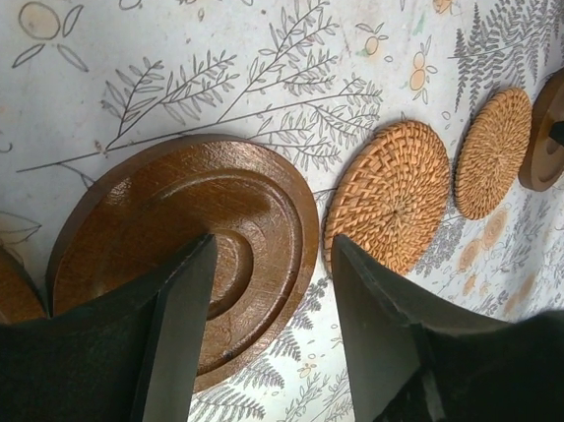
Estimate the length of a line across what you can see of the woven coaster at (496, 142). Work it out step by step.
Real span ≈ 9.6 cm
Edges: (472, 219), (513, 88)
Span in pixels = √((513 - 472)² + (219 - 88)²) = 137 px
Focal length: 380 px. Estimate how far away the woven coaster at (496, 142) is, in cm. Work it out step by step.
Distance from the camera = focal length · real span / span in pixels = 380 · 9.6 / 137 = 26.6 cm
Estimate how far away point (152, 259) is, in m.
0.129
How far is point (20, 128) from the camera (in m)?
0.104
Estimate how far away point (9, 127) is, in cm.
10.3
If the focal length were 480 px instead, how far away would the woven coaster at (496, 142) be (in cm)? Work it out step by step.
Distance from the camera = focal length · real span / span in pixels = 480 · 9.6 / 137 = 33.6 cm
